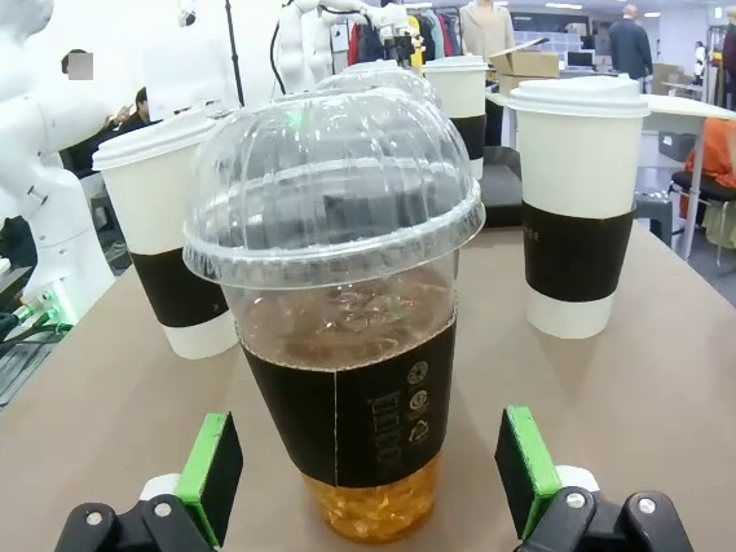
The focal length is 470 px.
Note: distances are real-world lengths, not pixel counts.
line length the point at [9, 433] to the point at [144, 154] = 23 cm
line length the point at [726, 332] to the point at [704, 453] = 13 cm
line length the point at [395, 301] to the point at [374, 422] = 4 cm
the point at [144, 154] depth estimate = 25 cm
depth of the point at [704, 453] = 19 cm
the point at [395, 301] depth value = 12 cm
depth to the point at [687, 194] = 213 cm
